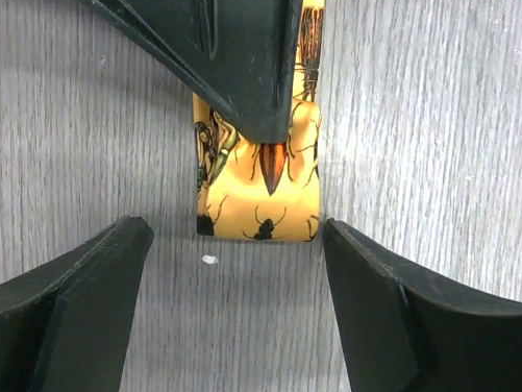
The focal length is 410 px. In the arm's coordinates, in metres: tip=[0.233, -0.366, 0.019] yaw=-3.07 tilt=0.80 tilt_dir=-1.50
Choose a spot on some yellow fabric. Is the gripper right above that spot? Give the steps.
Yellow fabric: pixel (257, 193)
Going straight down, the gripper lands at: (234, 229)
Gap right in the picture: about 0.008 m
Gap up in the picture: about 0.014 m
Picture right, in the arm's axes = (cos(yaw), sin(yaw)) = (cos(-3.07), sin(-3.07)) = (-0.997, -0.072)
Picture up, in the arm's axes = (-sin(yaw), cos(yaw)) = (0.072, -0.997)
Move = gap right * picture right + gap up * picture up = 0.008 * (-0.997, -0.072) + 0.014 * (0.072, -0.997) = (-0.007, -0.015) m
New position = tip + move = (0.233, -0.366) + (-0.007, -0.015) = (0.226, -0.381) m
Distance to move = sqrt((-0.007)^2 + (-0.015)^2) = 0.017 m
Lined up (within 0.02 m)? 0.017 < 0.02, so yes
